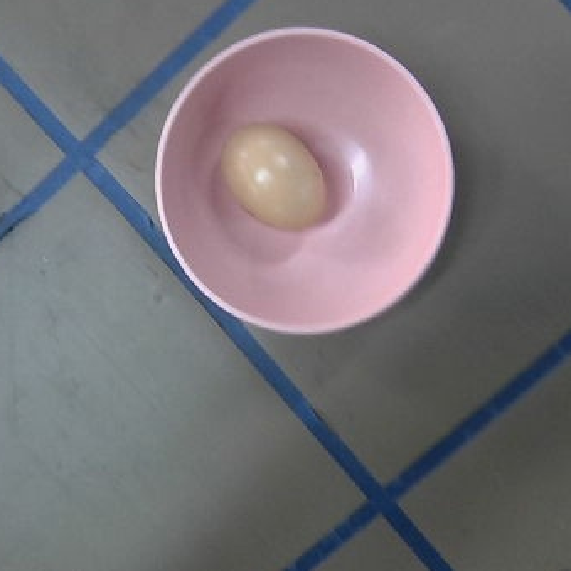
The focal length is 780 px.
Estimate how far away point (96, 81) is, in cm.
40.9
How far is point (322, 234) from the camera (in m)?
0.39
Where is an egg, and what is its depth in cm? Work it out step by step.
Pixel: (272, 174)
Endpoints: (231, 133), (317, 219)
Size in pixels = sqrt((317 - 231)**2 + (219 - 133)**2) = 122 px
Physical size ~ 5.9 cm
Distance = focal length * physical size / size in pixels = 780 * 5.9 / 122 = 37.7 cm
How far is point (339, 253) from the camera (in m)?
0.39
